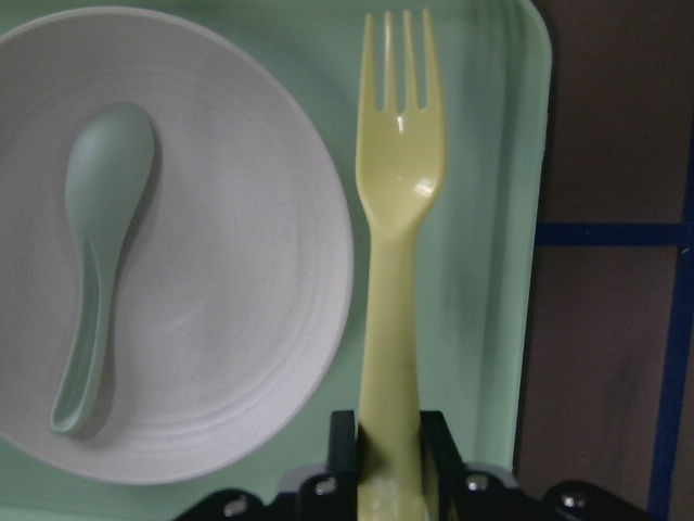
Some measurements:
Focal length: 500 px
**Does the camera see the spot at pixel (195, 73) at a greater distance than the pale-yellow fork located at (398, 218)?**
Yes

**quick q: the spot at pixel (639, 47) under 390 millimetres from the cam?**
Yes

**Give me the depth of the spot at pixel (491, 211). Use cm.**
21.7 centimetres

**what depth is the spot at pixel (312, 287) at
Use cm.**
21.8 centimetres

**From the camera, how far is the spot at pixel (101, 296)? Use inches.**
9.0 inches

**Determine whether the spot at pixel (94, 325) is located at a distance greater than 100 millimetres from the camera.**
Yes

